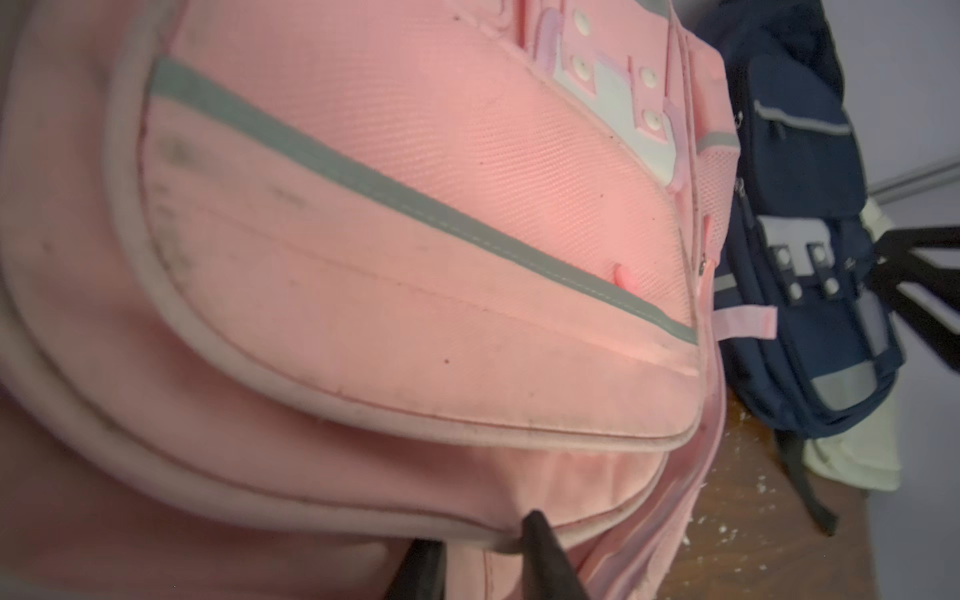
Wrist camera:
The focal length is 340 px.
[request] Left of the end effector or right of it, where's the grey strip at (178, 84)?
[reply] From what I can see, left.
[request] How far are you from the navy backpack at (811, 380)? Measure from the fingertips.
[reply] My estimate: 34.1 centimeters.
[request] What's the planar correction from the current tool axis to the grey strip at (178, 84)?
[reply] To center the grey strip at (178, 84) on the tool axis, the gripper moves 6.1 centimeters to the left and 9.5 centimeters up.
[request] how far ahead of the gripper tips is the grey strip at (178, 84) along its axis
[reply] That'd be 1.7 centimeters.
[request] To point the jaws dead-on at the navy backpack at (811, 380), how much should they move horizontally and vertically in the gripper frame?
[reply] It's 28.3 centimeters to the right and 9.3 centimeters down.
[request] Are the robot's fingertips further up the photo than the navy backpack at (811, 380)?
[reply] No.
